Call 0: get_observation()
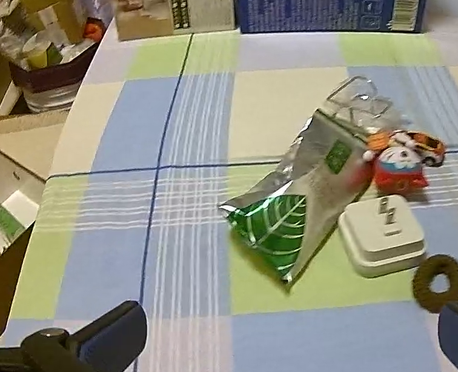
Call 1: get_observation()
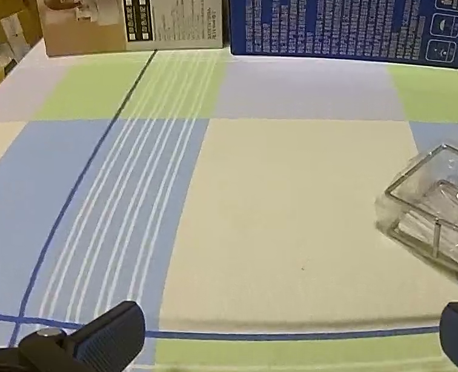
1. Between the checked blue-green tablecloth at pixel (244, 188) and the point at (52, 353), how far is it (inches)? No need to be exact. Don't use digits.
seven inches
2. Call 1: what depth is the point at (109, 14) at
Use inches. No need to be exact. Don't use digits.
fifteen inches
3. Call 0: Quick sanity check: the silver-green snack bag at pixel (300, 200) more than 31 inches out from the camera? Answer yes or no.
no
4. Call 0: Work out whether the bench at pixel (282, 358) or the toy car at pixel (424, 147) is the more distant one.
the toy car
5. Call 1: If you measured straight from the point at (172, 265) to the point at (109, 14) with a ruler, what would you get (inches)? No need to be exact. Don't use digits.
eleven inches
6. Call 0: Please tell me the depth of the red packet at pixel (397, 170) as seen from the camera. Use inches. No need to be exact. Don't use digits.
fifteen inches
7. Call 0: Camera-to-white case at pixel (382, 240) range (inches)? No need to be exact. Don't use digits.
thirteen inches
